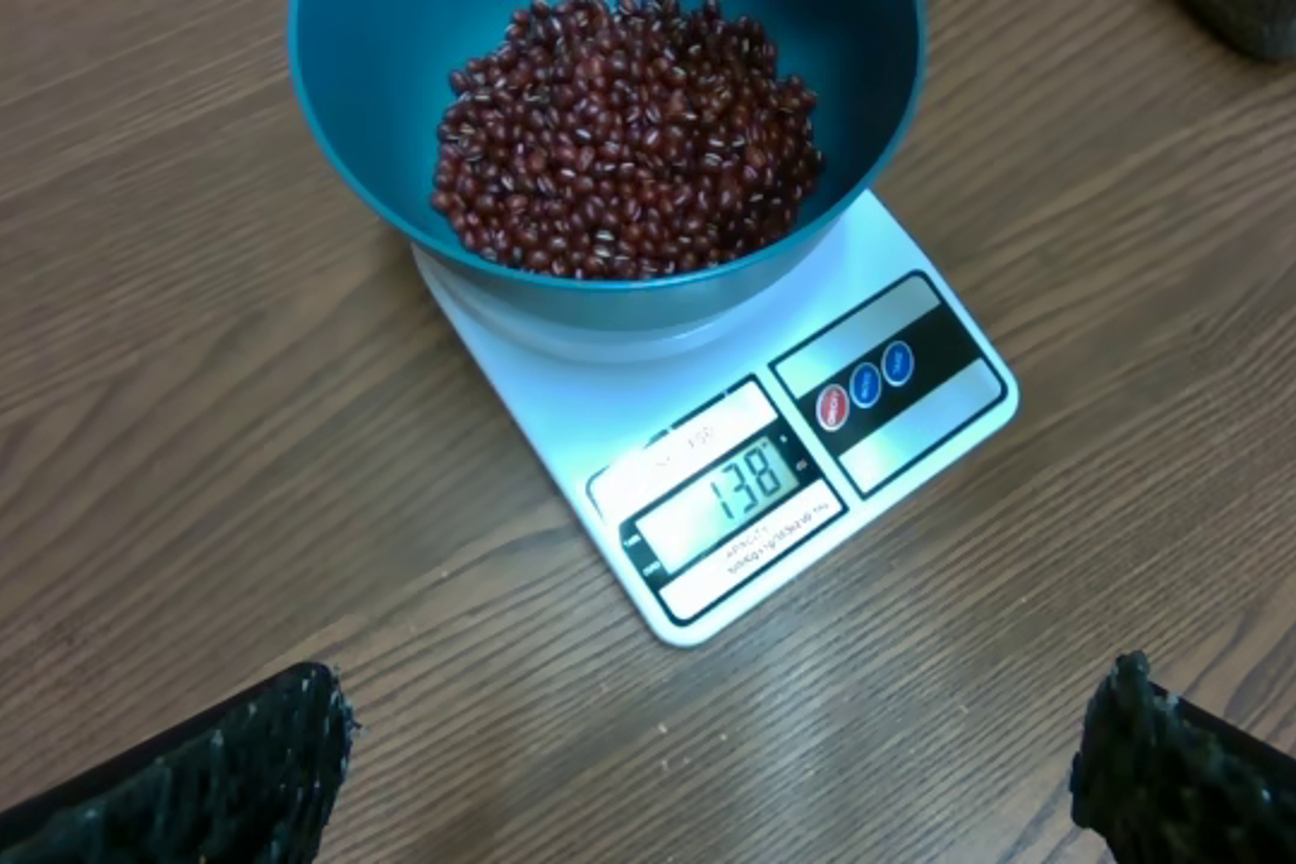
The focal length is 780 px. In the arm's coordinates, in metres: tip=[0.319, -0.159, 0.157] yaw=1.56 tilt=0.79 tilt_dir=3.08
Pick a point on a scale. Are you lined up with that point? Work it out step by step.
Scale: at (920, 382)
Going straight down, the gripper lands at: (697, 707)
Error right in the picture ~ 0.074 m
Error up in the picture ~ 0.106 m
Picture right, in the arm's axes = (cos(yaw), sin(yaw)) = (cos(1.56), sin(1.56)) = (0.011, 1.000)
Picture up, in the arm's axes = (-sin(yaw), cos(yaw)) = (-1.000, 0.011)
Move = error right * picture right + error up * picture up = 0.074 * (0.011, 1.000) + 0.106 * (-1.000, 0.011) = (-0.105, 0.075) m
Target = tip + move = (0.319, -0.159) + (-0.105, 0.075) = (0.214, -0.084) m
Length of the move = sqrt((-0.105)**2 + 0.075**2) = 0.129 m
Lined up (within 0.02 m)? 0.129 >= 0.02, so no
